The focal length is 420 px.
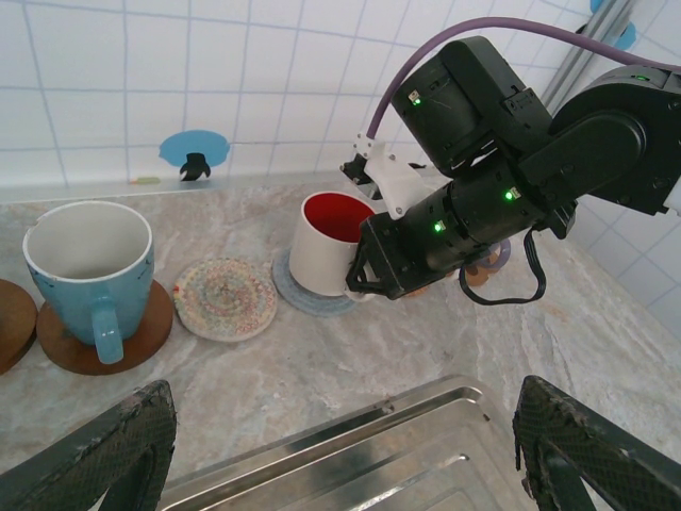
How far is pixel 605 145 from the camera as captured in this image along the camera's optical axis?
0.206 m

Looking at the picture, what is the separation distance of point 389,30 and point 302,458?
1.696 ft

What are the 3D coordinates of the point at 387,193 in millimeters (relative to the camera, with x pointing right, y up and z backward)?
(39, 52, -339)

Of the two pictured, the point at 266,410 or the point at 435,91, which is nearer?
the point at 435,91

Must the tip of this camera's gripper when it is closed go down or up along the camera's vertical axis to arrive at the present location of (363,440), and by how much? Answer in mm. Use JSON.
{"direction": "down", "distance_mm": 129}

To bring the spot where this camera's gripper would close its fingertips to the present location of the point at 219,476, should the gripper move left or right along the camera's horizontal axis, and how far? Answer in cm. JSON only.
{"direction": "left", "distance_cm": 9.1}

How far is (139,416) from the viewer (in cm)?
8.0

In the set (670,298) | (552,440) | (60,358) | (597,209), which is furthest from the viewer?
(597,209)

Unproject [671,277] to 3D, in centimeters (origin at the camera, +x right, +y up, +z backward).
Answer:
(53.0, -3.1, -65.7)

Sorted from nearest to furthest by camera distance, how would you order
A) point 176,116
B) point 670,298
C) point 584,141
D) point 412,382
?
point 584,141
point 412,382
point 176,116
point 670,298

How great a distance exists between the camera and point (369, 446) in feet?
1.202

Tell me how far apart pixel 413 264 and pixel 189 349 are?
219mm

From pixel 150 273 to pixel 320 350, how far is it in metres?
0.181

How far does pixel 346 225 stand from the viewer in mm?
466

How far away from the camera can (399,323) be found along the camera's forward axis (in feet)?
1.561

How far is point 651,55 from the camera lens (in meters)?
0.644

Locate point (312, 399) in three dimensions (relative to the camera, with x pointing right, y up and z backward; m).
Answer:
(-0.025, -0.131, -0.383)

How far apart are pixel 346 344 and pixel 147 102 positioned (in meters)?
0.358

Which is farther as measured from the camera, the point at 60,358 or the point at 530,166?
the point at 60,358

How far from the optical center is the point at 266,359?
399 millimetres

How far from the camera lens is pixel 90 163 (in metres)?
0.504

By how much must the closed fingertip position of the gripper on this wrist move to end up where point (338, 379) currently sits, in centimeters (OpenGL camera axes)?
(-0.2, -8.5, -30.9)

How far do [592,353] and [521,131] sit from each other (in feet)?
1.340

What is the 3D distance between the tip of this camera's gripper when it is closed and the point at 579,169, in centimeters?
19.3

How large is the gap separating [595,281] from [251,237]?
1.720 ft

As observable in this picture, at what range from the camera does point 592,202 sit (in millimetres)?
754

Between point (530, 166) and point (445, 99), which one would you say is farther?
point (445, 99)
